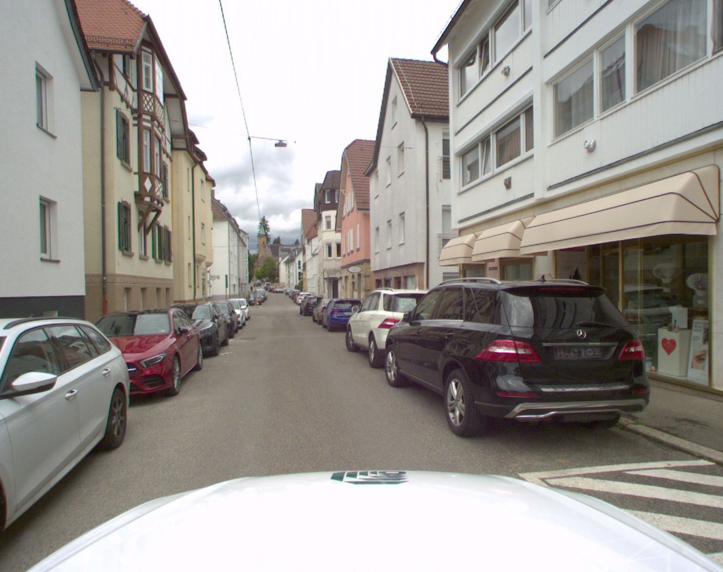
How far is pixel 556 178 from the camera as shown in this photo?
9.56m

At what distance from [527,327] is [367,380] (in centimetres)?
447

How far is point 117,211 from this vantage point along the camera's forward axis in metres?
16.2

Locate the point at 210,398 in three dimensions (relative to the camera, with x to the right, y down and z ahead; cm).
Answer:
(-241, 177, 727)

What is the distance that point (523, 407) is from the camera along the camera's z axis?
14.1ft

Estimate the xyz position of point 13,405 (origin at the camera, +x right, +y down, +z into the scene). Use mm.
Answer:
(-2283, 774, 3002)

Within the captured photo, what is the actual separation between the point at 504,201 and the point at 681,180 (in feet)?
18.1

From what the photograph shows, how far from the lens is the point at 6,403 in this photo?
2.96 meters

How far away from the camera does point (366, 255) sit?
31344 mm

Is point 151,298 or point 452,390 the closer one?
point 452,390

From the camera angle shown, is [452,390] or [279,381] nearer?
[452,390]

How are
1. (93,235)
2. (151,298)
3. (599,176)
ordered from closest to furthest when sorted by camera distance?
(599,176)
(93,235)
(151,298)

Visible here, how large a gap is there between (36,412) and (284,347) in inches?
429

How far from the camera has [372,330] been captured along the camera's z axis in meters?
10.2

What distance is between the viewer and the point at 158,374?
682 cm

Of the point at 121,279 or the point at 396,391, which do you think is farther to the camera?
the point at 121,279

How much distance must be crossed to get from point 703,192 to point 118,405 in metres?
7.72

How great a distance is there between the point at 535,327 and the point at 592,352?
0.52 metres

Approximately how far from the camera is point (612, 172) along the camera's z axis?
25.8ft

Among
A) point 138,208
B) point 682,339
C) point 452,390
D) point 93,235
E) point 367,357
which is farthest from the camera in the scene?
point 138,208

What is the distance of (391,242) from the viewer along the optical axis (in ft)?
80.6

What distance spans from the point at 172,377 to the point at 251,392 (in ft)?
4.33

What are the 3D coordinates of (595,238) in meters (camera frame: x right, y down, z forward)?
(3.75, -0.74, 7.36)
